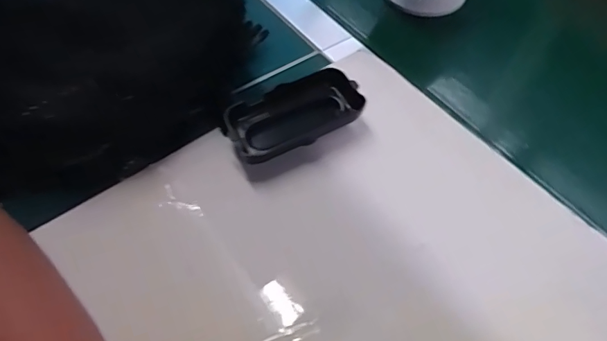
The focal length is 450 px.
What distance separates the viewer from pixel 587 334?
29.4cm

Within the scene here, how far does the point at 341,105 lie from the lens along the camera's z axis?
15.03 inches

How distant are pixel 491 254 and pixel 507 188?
5.7cm

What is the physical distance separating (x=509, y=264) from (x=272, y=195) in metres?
0.182

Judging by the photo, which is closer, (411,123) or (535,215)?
(535,215)

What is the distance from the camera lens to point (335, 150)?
0.370 metres

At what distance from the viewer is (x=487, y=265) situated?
330 millimetres

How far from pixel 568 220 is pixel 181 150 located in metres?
0.303

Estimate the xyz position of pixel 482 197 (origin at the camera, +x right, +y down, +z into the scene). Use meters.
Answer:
(0.141, 0.021, 0.356)

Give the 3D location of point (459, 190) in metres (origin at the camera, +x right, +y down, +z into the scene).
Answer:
(0.124, 0.016, 0.360)

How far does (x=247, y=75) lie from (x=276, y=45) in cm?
5.0

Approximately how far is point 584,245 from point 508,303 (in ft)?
0.241

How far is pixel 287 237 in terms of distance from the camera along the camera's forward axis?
344 mm

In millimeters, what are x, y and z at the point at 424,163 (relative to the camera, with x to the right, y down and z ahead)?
(99, -6, 371)

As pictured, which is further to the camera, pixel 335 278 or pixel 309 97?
pixel 309 97

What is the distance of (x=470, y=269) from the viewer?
0.329m

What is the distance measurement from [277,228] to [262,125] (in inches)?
3.47

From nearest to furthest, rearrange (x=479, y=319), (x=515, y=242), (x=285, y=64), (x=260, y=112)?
(x=479, y=319) < (x=515, y=242) < (x=260, y=112) < (x=285, y=64)

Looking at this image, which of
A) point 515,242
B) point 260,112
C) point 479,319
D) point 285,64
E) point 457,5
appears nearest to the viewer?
point 479,319

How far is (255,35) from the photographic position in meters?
0.439

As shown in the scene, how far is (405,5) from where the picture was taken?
0.489 m

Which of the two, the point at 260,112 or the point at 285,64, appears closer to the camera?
the point at 260,112

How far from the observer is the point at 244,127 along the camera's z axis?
1.222ft
